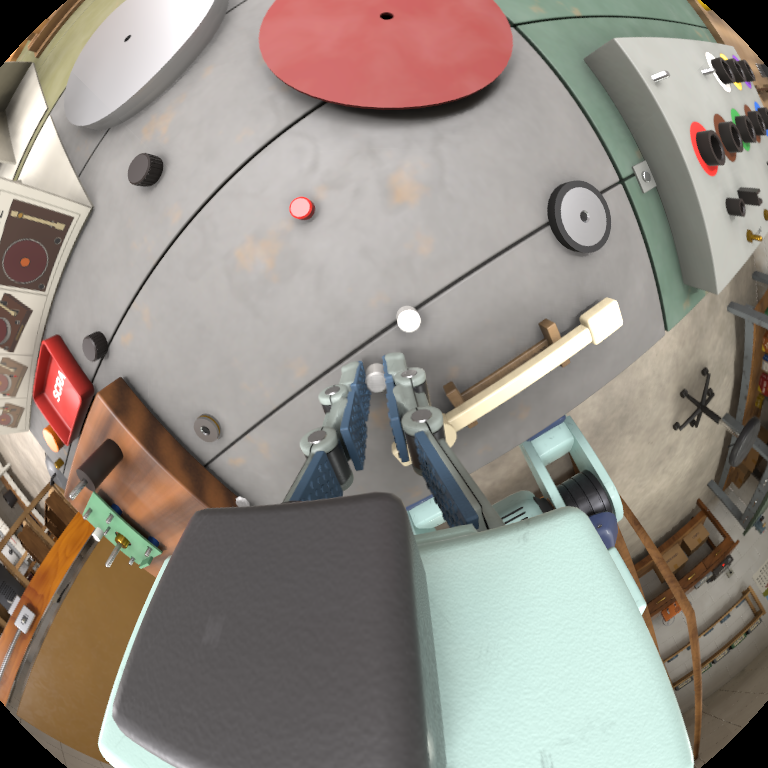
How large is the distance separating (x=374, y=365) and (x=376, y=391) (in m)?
0.017

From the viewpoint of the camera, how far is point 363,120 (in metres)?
0.134

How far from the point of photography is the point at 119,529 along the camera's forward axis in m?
0.231

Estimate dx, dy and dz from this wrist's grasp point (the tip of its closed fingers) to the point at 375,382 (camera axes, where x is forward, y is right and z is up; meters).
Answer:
(0.009, -0.001, 0.004)

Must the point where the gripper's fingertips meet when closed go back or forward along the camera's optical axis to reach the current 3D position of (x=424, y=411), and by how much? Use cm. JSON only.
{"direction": "back", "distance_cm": 5.8}

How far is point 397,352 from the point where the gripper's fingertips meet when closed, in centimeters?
2.8

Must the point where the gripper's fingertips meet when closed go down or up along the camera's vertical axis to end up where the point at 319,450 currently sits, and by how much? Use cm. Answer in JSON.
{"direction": "down", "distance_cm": 2.2}

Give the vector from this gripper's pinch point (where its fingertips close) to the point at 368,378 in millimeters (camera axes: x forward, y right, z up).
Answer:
(8, -5, 6)

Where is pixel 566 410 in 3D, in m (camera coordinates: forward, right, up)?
(0.225, 0.157, -0.023)

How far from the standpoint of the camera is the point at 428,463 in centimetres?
9.6

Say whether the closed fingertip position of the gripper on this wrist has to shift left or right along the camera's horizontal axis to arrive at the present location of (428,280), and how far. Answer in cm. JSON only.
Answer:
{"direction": "right", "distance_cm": 3.2}

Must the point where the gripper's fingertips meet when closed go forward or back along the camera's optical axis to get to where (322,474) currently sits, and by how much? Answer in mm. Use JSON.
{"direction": "back", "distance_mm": 67}

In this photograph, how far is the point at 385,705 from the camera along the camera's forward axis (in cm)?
1.2

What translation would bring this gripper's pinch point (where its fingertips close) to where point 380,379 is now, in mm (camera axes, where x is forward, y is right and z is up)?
(8, 2, 6)

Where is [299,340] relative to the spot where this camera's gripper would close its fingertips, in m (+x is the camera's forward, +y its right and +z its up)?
(0.024, -0.053, 0.032)

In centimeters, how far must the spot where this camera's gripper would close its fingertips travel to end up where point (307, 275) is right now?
8.5

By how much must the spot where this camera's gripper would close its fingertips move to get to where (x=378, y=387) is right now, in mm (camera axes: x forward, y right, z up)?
(10, 1, 1)

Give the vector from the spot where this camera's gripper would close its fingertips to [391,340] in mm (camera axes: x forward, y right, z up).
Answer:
(26, 9, 32)
